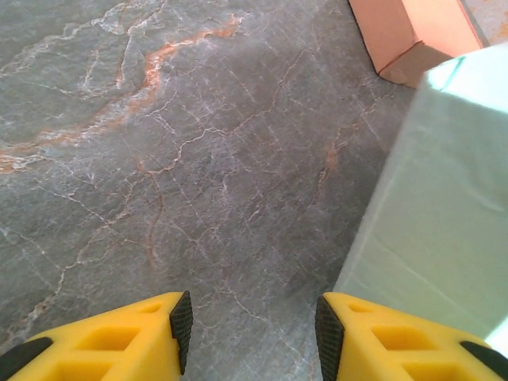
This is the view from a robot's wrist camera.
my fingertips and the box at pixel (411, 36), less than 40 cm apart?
yes
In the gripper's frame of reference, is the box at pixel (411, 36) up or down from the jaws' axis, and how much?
up: 7.6 cm
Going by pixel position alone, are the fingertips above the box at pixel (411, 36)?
no
